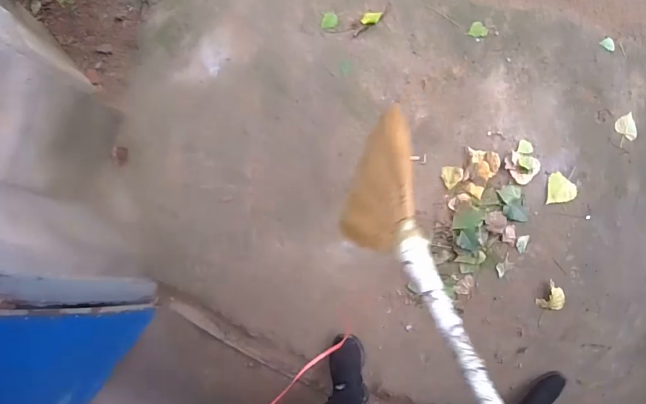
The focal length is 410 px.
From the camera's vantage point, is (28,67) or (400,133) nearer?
(400,133)

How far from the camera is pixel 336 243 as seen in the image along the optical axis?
3.953 ft

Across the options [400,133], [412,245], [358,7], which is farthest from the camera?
[358,7]

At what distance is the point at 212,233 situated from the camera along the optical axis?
130.7 cm

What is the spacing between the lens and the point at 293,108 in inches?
53.31

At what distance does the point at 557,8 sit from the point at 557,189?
0.71 metres

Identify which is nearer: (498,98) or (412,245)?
(412,245)

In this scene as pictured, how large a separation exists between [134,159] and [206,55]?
489mm

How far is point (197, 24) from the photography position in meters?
1.52

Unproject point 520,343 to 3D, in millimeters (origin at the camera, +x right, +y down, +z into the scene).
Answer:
(570, 449, 1075)

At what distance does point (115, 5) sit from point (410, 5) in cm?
145.9

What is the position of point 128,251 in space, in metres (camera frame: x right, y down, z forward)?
(-0.687, 0.196, 1.336)

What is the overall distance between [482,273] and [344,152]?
0.56 meters

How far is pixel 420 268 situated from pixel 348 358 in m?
0.57

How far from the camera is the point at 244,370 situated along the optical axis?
53.15 inches

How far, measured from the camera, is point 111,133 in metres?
1.44

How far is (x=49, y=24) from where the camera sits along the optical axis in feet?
5.81

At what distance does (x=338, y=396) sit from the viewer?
1.05 m

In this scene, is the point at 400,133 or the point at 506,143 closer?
the point at 400,133

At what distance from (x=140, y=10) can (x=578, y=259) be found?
2.05m

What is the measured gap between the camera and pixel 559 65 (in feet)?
3.89

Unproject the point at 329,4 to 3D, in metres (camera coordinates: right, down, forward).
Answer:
(0.015, -0.741, 1.418)

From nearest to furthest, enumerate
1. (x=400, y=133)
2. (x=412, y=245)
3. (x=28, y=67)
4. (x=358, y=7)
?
(x=412, y=245), (x=400, y=133), (x=28, y=67), (x=358, y=7)
